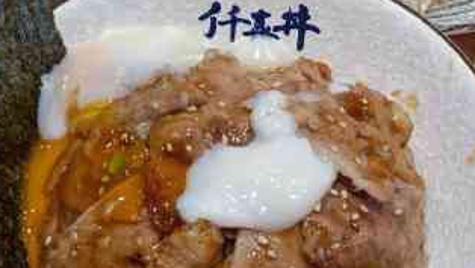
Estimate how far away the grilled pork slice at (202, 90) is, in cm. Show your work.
Opposite edges: (112, 102), (324, 64)
Actual size: about 7.5 cm
Apparent size = sqrt((324 - 112)^2 + (102 - 64)^2) = 215 px
Focal length: about 820 px
Depth = focal length * actual size / apparent size = 820 * 7.5 / 215 = 28.6 cm
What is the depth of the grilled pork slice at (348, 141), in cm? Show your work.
Opposite edges: (296, 93), (391, 198)
Actual size: about 4.7 cm
Apparent size = sqrt((391 - 296)^2 + (198 - 93)^2) = 142 px
Depth = focal length * actual size / apparent size = 820 * 4.7 / 142 = 27.1 cm
